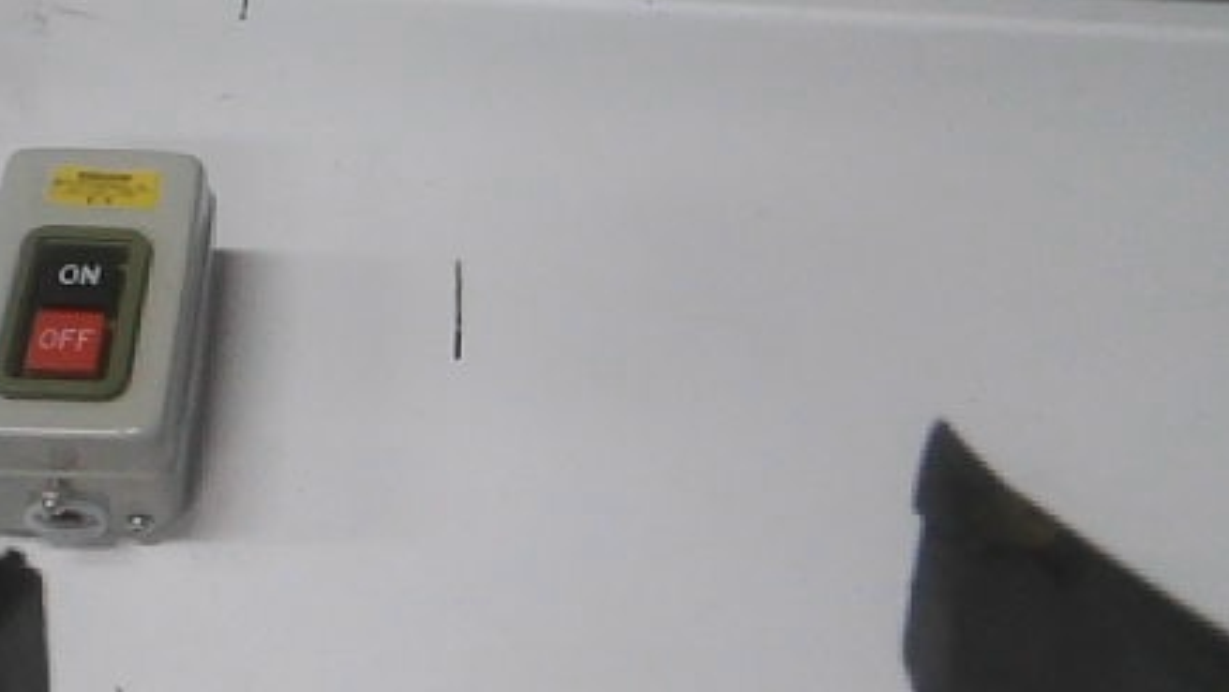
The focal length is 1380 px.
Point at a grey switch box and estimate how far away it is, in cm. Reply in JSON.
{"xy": [74, 378], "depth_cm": 34.0}
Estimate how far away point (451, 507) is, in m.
0.38
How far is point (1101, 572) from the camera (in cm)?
9.3
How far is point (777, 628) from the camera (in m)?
0.36
